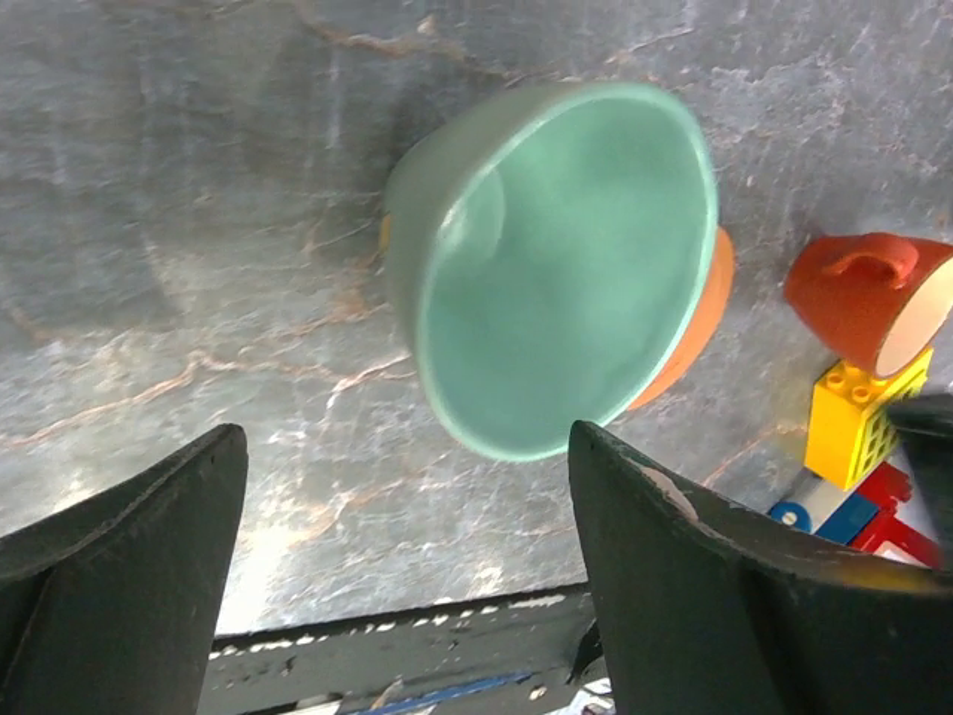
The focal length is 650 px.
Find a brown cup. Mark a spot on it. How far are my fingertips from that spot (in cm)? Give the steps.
Where the fingertips would meet: at (403, 440), depth: about 14.9 cm
Brown cup: at (873, 286), depth: about 27.6 cm
Forward = object depth - fingertip depth = 27.6 - 14.9 = 12.7 cm
Right of the fingertips: about 20.1 cm
Down from the fingertips: about -5.0 cm
Distance = sqrt(forward^2 + right^2 + down^2) = sqrt(12.7^2 + 20.1^2 + (-5.0)^2) = 24.3 cm
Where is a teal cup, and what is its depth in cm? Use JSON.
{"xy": [553, 194], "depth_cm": 17.8}
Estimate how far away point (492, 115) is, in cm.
12.9
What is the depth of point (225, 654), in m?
0.240
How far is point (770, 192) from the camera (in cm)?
27.5
